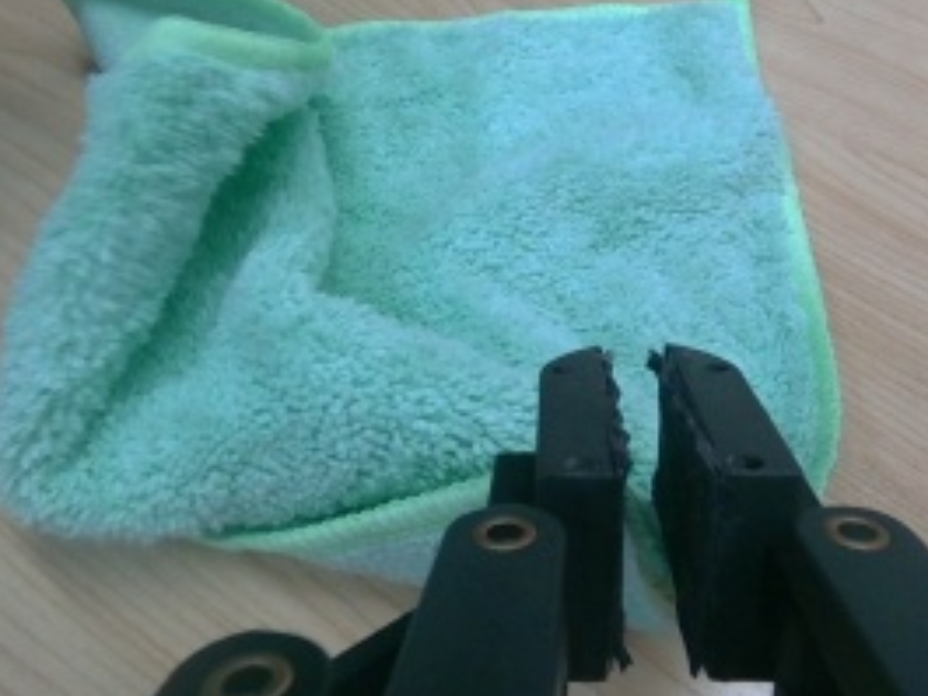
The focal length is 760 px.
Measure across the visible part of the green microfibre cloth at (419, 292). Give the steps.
Physical size ≈ 17.1 cm
Edges: (23, 274), (821, 312)
Size in the image = √((821 − 23)² + (312 − 274)²) = 799 px
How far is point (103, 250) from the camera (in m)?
0.153
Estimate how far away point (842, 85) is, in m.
0.225
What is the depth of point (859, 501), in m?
0.156
